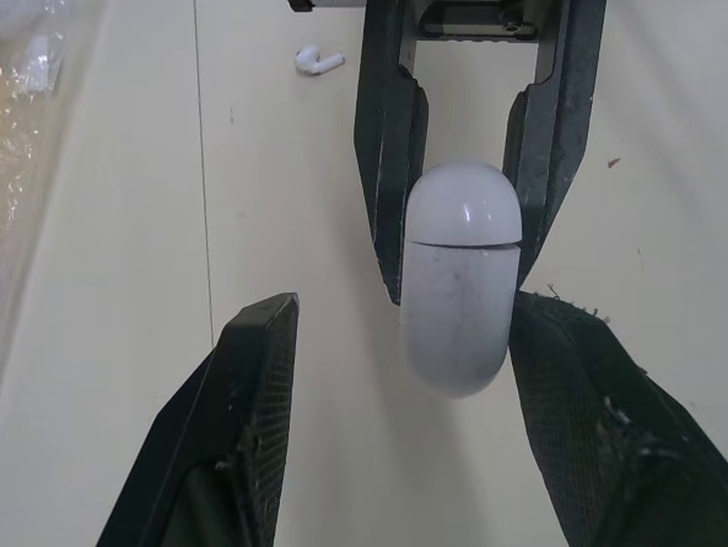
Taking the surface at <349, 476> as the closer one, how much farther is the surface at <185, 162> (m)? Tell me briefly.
Roughly 0.095 meters.
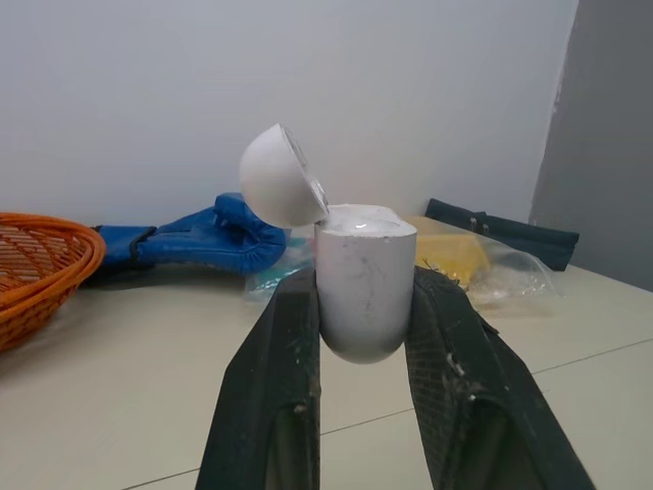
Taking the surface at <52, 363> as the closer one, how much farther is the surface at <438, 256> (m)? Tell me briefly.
Roughly 0.217 meters.
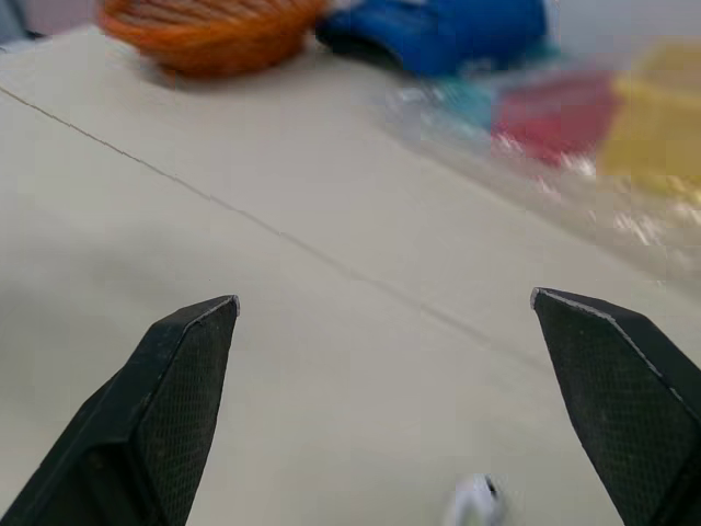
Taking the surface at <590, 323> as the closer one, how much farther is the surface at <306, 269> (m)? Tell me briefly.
Roughly 0.222 meters.
